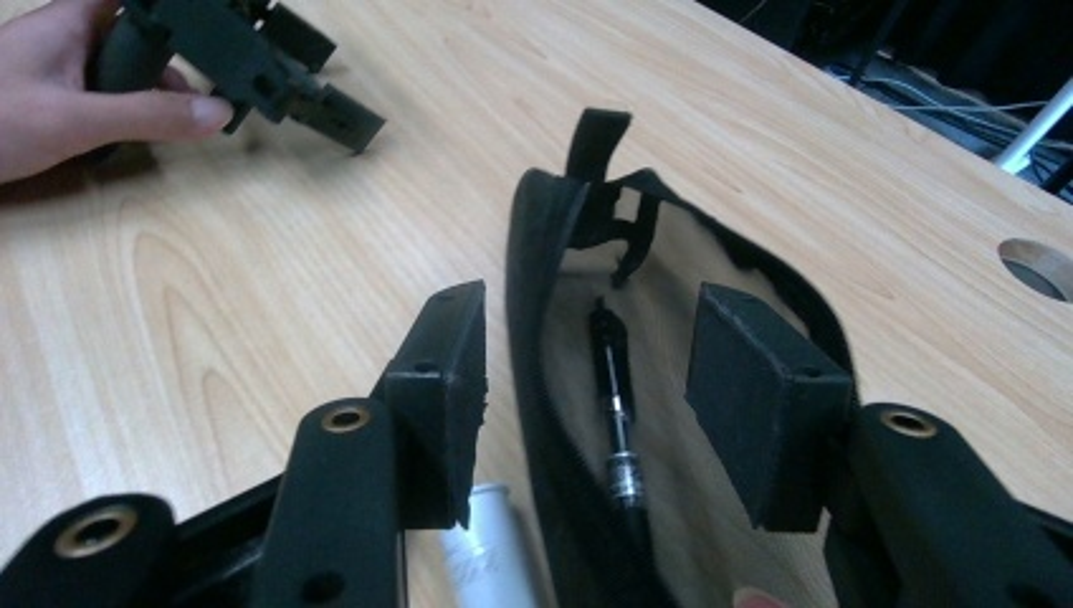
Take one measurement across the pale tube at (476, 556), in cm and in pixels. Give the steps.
Physical span: about 2.4 cm
Endpoints: (446, 568), (524, 540)
Apparent span = sqrt((524 - 446)^2 + (568 - 540)^2) = 83 px
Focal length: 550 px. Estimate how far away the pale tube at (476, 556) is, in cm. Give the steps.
Distance from the camera = focal length * physical span / apparent span = 550 * 2.4 / 83 = 15.9 cm
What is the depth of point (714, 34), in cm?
45.6
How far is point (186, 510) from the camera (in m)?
0.178
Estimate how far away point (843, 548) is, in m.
0.067
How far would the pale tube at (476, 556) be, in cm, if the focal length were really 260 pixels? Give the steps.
Distance from the camera = focal length * physical span / apparent span = 260 * 2.4 / 83 = 7.5 cm
